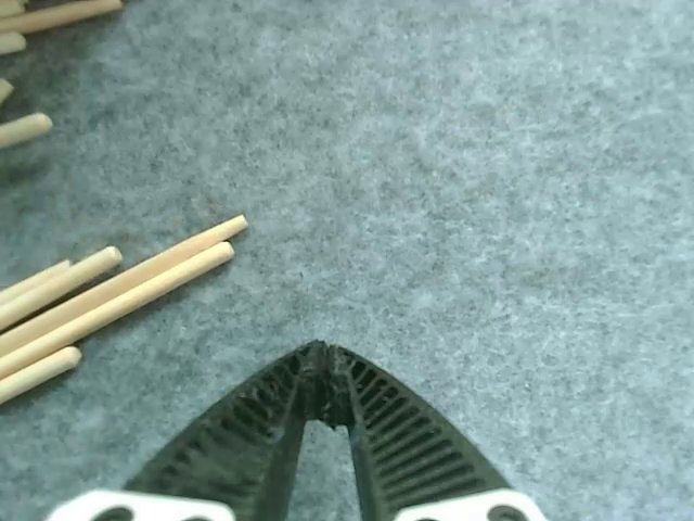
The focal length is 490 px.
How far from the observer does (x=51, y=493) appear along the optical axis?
0.433ft

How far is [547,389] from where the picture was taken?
136mm

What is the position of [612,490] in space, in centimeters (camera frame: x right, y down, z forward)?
(6.8, 6.1, 13.1)

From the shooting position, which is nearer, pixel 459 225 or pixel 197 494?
pixel 197 494

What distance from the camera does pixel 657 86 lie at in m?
0.150

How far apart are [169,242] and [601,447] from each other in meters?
0.134

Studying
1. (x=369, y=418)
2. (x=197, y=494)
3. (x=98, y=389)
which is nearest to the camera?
(x=197, y=494)

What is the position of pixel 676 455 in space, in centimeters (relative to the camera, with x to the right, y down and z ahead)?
(8.6, 5.3, 13.3)

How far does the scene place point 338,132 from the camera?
5.85 inches

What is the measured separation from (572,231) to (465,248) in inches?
1.23

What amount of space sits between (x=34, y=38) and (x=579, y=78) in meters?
0.172

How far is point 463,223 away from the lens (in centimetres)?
14.4

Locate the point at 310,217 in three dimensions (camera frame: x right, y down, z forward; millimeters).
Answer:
(-14, -13, 144)

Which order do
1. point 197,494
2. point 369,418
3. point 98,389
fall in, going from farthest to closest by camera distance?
1. point 98,389
2. point 369,418
3. point 197,494

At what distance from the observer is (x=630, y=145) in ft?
0.482

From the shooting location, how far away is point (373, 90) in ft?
0.495

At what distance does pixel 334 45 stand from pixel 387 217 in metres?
0.058

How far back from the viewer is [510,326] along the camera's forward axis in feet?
0.455

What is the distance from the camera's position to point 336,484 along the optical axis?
0.432ft

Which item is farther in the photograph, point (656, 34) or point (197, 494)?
point (656, 34)

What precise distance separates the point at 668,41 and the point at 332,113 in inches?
4.24

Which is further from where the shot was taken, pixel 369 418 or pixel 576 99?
pixel 576 99

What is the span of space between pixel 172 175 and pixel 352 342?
0.073 meters
